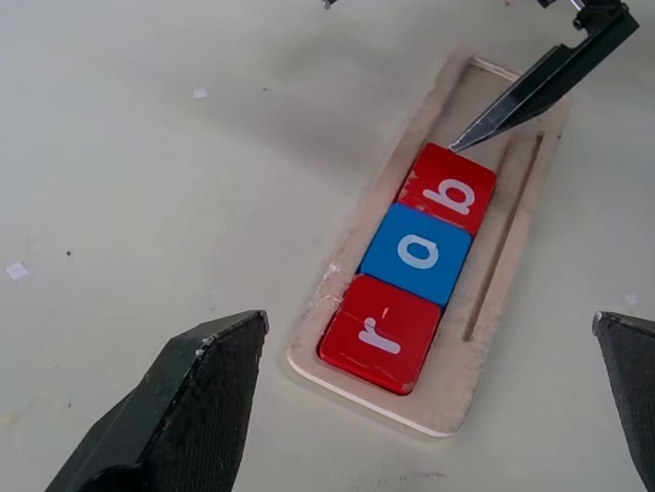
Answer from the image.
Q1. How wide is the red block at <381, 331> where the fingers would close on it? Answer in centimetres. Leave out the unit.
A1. 3.1

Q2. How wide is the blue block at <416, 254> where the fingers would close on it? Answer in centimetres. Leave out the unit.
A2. 3.1

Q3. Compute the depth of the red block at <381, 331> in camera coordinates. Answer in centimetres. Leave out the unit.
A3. 15.3

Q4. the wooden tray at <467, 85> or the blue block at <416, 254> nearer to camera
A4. blue block

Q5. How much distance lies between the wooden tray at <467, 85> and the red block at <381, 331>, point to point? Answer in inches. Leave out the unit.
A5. 5.0

